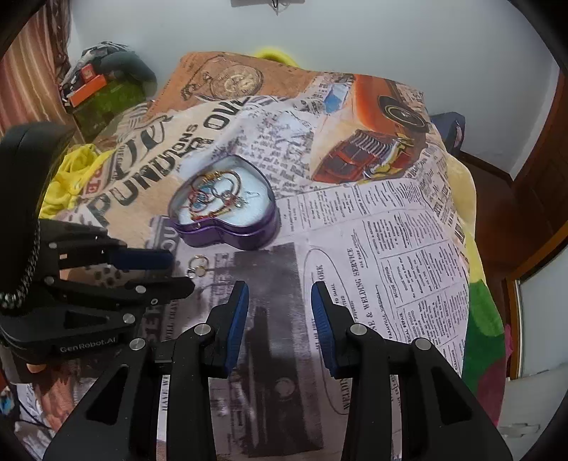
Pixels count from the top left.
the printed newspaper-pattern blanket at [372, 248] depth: 18.2cm
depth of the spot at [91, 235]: 12.9cm
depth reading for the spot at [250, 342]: 13.9cm
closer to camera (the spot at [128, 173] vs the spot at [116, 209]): the spot at [116, 209]
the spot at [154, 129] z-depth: 29.4cm
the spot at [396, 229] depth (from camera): 18.9cm
